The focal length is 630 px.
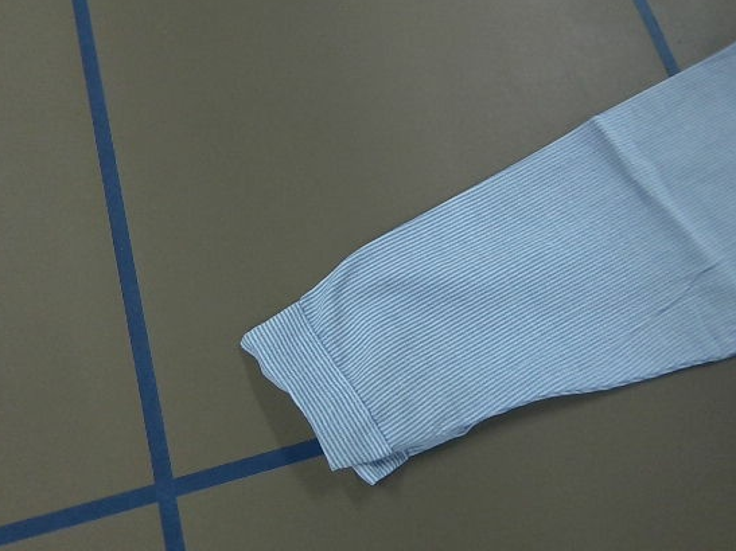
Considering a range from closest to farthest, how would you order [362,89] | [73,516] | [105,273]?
[73,516]
[105,273]
[362,89]

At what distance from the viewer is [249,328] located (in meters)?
0.382

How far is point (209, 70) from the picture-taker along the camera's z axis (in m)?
0.430

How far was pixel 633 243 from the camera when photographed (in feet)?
1.341

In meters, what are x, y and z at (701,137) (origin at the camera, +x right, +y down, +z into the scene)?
(0.237, -0.098, 0.434)

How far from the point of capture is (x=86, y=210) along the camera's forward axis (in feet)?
1.305

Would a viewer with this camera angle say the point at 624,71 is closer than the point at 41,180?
No

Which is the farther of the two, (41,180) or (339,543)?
(41,180)

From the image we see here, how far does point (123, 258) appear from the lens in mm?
390

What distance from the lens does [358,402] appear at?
35.5 cm

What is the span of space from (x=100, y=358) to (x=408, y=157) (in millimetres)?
228

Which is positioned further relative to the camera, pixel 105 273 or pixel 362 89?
pixel 362 89

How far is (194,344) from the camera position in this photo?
377mm

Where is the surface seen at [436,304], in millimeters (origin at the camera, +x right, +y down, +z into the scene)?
(43, 18, 387)

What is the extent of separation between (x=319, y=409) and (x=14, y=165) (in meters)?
0.249

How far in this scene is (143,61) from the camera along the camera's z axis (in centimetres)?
42.9

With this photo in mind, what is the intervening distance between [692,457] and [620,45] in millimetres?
294

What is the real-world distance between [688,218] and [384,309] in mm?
218

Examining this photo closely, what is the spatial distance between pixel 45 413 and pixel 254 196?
0.575 feet

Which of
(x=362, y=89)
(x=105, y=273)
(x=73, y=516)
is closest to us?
(x=73, y=516)

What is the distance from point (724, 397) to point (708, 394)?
0.011m

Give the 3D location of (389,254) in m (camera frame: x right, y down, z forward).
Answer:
(0.014, -0.013, 0.394)

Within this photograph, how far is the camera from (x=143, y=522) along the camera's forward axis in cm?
34.8
